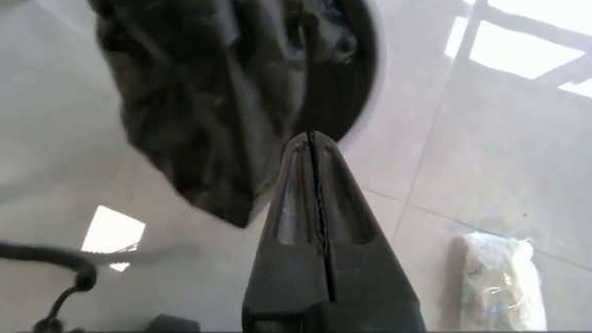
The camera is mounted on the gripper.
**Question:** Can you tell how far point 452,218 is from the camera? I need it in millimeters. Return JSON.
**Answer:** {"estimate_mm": 521}

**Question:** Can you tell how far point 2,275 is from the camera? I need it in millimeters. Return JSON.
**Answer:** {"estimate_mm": 537}

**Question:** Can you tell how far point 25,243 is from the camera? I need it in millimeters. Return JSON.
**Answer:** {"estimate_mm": 537}

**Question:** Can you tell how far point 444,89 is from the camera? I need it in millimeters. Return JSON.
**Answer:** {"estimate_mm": 531}

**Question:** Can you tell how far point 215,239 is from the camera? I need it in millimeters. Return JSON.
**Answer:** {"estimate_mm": 538}

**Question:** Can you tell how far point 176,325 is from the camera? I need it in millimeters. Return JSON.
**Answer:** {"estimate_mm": 512}

